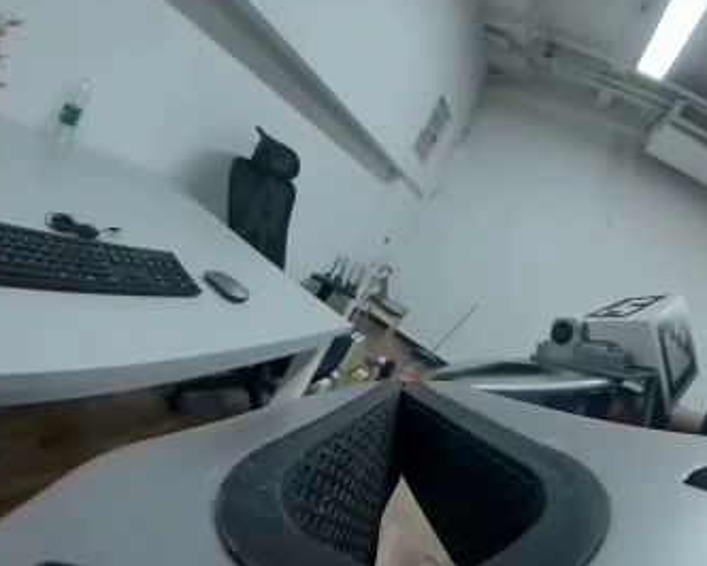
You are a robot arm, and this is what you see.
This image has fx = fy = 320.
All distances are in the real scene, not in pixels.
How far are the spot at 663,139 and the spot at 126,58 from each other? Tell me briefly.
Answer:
My estimate is 3.70 m.
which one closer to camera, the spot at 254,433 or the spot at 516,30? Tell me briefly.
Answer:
It's the spot at 254,433.
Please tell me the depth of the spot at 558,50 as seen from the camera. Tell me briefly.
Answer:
2.03 m.
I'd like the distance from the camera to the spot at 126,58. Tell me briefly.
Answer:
I'd say 0.81 m.
